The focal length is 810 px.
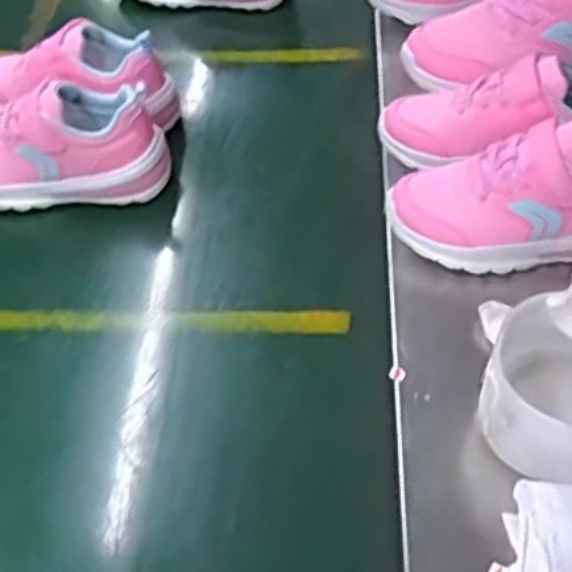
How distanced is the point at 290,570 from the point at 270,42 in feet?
2.03

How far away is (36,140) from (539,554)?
494 mm

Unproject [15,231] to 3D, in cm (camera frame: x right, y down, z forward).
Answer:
(-23.4, -4.7, 70.4)

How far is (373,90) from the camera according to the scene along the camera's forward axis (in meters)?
0.80

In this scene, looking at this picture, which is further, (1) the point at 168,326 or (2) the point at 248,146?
(2) the point at 248,146

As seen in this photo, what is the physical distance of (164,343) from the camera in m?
0.63

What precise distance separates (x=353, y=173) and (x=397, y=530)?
0.34m

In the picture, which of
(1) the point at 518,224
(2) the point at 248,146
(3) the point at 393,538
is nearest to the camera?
(3) the point at 393,538

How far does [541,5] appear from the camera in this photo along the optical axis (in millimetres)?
698

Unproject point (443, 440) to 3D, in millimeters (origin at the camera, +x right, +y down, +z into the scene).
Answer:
(104, 102, 538)

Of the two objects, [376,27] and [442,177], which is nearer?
[442,177]

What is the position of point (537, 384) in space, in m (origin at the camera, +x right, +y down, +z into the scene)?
(0.165, 0.064, 0.534)

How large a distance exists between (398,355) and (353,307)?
0.08 m

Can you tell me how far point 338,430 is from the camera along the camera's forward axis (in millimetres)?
569

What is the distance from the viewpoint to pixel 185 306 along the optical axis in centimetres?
65.5

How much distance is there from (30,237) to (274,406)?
0.27 metres

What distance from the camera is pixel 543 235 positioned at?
59.3cm

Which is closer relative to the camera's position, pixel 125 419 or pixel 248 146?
pixel 125 419

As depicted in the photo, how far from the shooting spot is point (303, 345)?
2.041 feet

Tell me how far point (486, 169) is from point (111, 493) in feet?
1.16

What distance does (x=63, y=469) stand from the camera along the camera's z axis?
0.57 metres

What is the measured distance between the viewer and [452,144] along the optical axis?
65.2cm

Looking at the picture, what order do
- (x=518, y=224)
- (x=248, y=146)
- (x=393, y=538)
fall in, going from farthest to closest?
(x=248, y=146), (x=518, y=224), (x=393, y=538)
